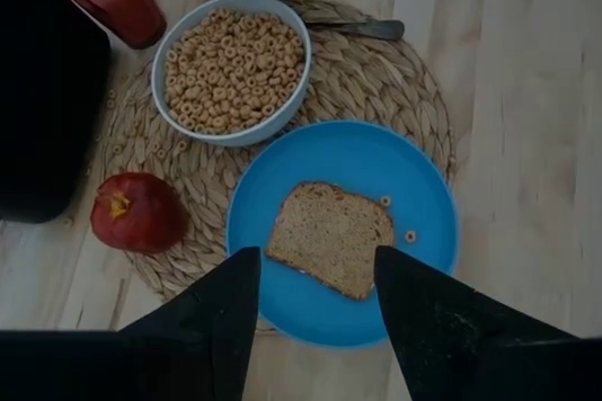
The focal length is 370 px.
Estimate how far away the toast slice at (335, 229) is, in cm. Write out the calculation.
Real size: about 8.4 cm
Edges: (313, 276), (353, 194)
Apparent size = sqrt((353 - 313)^2 + (276 - 194)^2) = 91 px
Depth = focal length * real size / apparent size = 370 * 8.4 / 91 = 34.2 cm
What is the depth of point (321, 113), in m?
0.382
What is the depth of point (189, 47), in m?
0.343
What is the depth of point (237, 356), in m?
0.077
